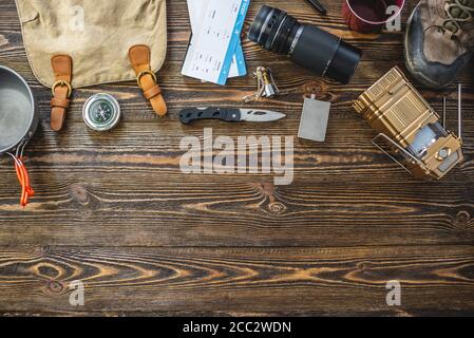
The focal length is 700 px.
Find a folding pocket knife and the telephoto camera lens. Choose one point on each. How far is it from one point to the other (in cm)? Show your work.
Folding pocket knife: at (229, 115), depth ≈ 119.4 cm
Telephoto camera lens: at (305, 44), depth ≈ 115.9 cm
Difference in the image plane ≈ 17.0 cm
Depth difference = 119.4 − 115.9 = 3.5 cm
Straight-line distance = √(difference in the image plane² + depth difference²) = √(17.0² + 3.5²) = 17.4 cm
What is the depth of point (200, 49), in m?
1.218
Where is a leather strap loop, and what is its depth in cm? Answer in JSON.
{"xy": [60, 89], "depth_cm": 119.7}
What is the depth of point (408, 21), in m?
1.201
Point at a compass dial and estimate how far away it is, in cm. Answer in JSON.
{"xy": [101, 112], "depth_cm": 119.9}
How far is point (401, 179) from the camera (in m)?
1.208
